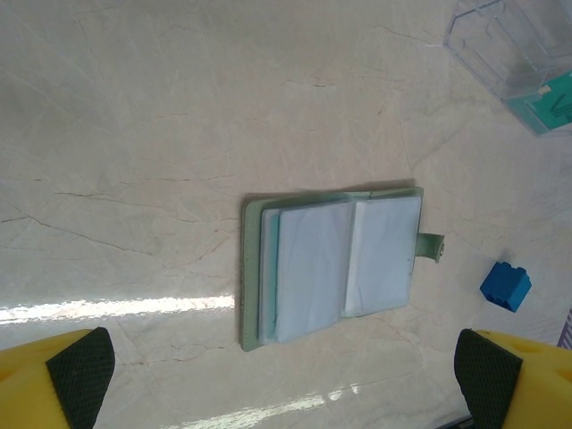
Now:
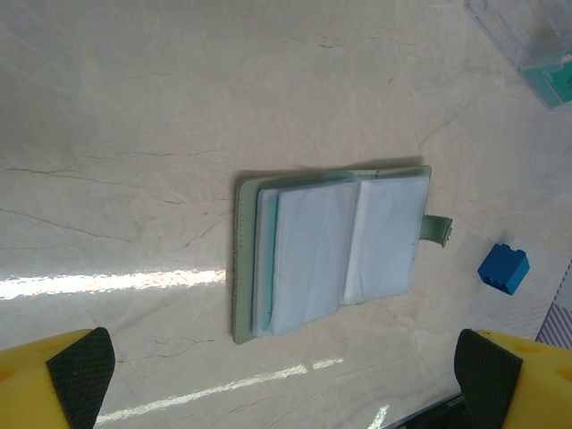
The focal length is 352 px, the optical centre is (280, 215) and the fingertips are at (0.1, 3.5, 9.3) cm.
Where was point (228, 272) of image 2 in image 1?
[236, 283]
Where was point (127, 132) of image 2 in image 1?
[151, 162]
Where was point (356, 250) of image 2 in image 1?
[354, 265]
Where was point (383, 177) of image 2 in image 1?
[377, 198]
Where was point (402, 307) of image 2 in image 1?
[404, 323]
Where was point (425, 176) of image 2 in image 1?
[417, 196]
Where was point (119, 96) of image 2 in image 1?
[145, 132]
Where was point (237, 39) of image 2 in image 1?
[242, 84]
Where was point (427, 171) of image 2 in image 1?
[419, 191]
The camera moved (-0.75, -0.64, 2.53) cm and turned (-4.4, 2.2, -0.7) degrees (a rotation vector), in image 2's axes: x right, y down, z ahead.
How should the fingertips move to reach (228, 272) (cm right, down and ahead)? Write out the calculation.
Same point in image 1: (236, 283)
Lens distortion: small
Without the rotation = (236, 283) rotated by (4.4, -2.2, 0.7) degrees = (222, 255)
Shift in y = 255 − 272 = -17 px
Pixels from centre = 255 − 215 = 40 px
Depth = (focal length × move down − pixels from centre × move ahead) ÷ shift = (352 × (-0.64) − 40 × 2.53) ÷ (-17) = (-225.28 − 101.2) ÷ (-17) = -326.48 ÷ (-17) = 19.2 cm
Right of the camera = (x − centre x) × depth ÷ focal length = (228 − 280) × 19.2 ÷ 352 = -2.8 cm
Down from the camera = (y − centre y) × depth ÷ focal length = (272 − 215) × 19.2 ÷ 352 = 3.1 cm
Offset = (right, down, depth) − fingertips = (-2.8, 3.1, 19.2) − (0.1, 3.5, 9.3) = (-2.9, -0.4, 9.9) cm
Would closing now pinch that exact spot? no
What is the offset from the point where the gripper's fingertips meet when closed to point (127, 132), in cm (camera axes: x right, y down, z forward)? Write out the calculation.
Same point in image 1: (151, 162)
Lens distortion: small
Without the rotation = (151, 162) rotated by (4.4, -2.2, 0.7) degrees = (134, 131)
Shift in x = 134 − 127 = 7 px, too small to triangulate
Depth by eye ≈ 14.9 cm
Right of the camera = (x − centre x) × depth ÷ focal length = (127 − 280) × 14.9 ÷ 352 = -6.5 cm
Down from the camera = (y − centre y) × depth ÷ focal length = (132 − 215) × 14.9 ÷ 352 = -3.5 cm
Offset = (right, down, depth) − fingertips = (-6.5, -3.5, 14.9) − (0.1, 3.5, 9.3) = (-6.6, -7.0, 5.6) cm
Would closing now pinch that exact spot? no
